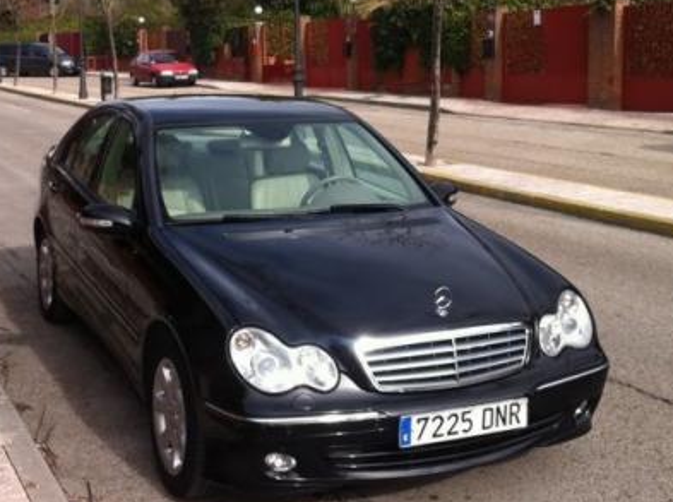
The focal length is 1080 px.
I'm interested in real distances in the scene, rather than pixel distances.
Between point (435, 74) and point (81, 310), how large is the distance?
10056 millimetres

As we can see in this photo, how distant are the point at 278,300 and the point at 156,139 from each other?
1595 millimetres

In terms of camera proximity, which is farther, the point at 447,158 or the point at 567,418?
the point at 447,158

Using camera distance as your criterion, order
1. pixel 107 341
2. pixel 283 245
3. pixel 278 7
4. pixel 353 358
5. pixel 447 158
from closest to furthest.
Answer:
pixel 353 358
pixel 283 245
pixel 107 341
pixel 447 158
pixel 278 7

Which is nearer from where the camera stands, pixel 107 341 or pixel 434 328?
pixel 434 328

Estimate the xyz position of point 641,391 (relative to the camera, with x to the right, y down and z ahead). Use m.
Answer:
(1.48, 0.68, 5.33)

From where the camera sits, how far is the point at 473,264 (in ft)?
14.2

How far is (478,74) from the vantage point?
3015 cm

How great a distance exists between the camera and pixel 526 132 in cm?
2099

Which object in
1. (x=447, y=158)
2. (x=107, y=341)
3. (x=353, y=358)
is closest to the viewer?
(x=353, y=358)

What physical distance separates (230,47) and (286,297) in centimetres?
4422

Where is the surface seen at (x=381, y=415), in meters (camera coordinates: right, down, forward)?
(0.15, 0.55, 3.66)

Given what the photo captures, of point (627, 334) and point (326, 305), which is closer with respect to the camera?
point (326, 305)

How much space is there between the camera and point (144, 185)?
193 inches

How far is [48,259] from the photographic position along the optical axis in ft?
21.9

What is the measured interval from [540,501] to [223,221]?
175cm

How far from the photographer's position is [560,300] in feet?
13.9

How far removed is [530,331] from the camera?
13.2ft

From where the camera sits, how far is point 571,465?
4415 millimetres

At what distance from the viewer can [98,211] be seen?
4.81 meters

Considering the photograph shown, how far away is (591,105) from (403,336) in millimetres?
23549

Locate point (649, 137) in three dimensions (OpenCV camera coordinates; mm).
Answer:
(5658, -2046, 19576)

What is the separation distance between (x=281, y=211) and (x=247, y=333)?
124 cm
